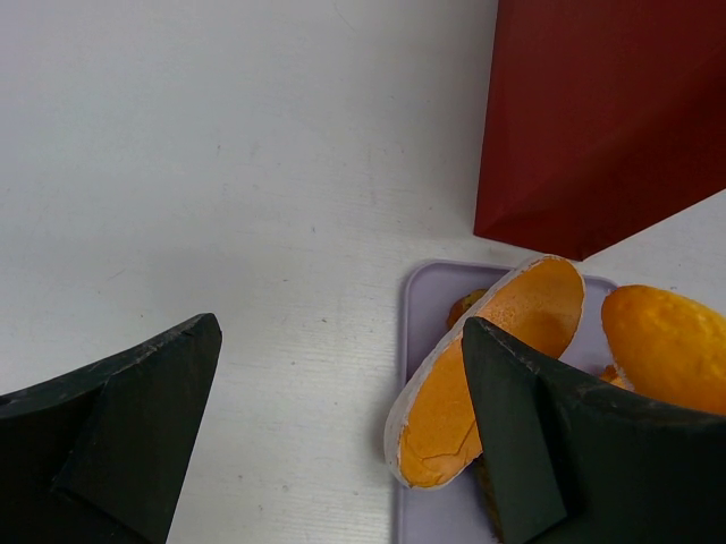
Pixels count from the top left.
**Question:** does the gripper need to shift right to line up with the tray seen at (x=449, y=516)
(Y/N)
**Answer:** Y

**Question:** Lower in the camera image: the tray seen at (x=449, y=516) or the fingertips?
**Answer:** the tray seen at (x=449, y=516)

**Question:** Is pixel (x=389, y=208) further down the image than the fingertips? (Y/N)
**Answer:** N

